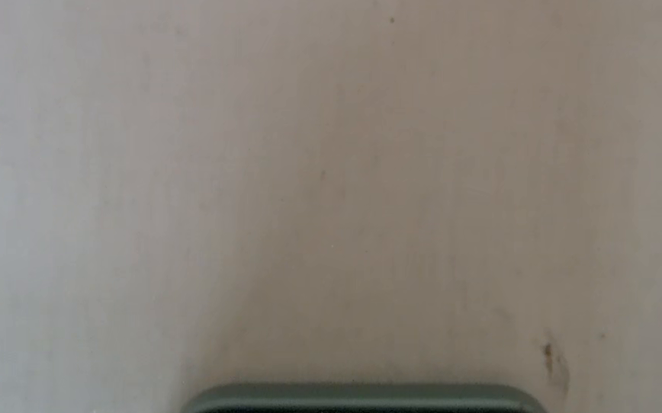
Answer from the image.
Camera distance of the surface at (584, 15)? Approximately 9.1 centimeters.
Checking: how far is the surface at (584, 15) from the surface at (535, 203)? 3.3 centimeters or so.
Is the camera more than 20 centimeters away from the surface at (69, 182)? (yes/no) no
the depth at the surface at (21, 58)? Depth: 9.3 centimeters.
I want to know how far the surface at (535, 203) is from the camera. 9.4 centimeters, roughly.
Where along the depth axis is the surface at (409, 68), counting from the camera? Its depth is about 9.2 centimeters.
